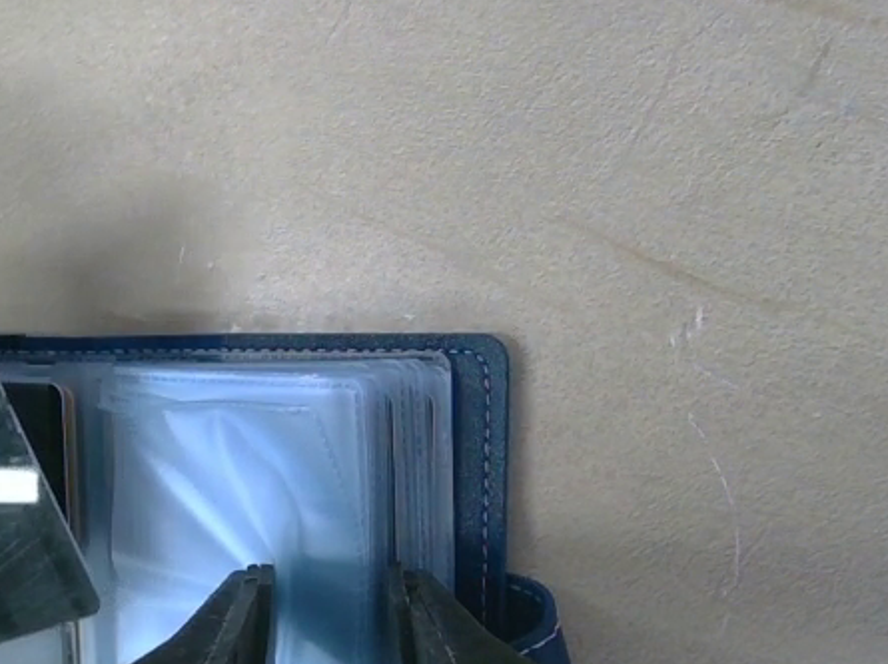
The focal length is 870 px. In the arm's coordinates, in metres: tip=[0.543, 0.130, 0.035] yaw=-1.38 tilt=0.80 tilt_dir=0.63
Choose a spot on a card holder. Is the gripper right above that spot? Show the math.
Card holder: at (481, 485)
Spot straight below the gripper: (330, 605)
Gap right in the image ≈ 0.021 m
Gap up in the image ≈ 0.019 m
Image right, in the arm's axes = (cos(yaw), sin(yaw)) = (cos(-1.38), sin(-1.38)) = (0.190, -0.982)
Image up, in the arm's axes = (-sin(yaw), cos(yaw)) = (0.982, 0.190)
Move = gap right × image right + gap up × image up = 0.021 × (0.190, -0.982) + 0.019 × (0.982, 0.190) = (0.023, -0.017) m
Target = tip + move = (0.543, 0.130) + (0.023, -0.017) = (0.566, 0.113) m
Distance to move = √(0.023² + (-0.017)²) = 0.029 m
Lined up (within 0.02 m)? 0.029 ≥ 0.02, so no
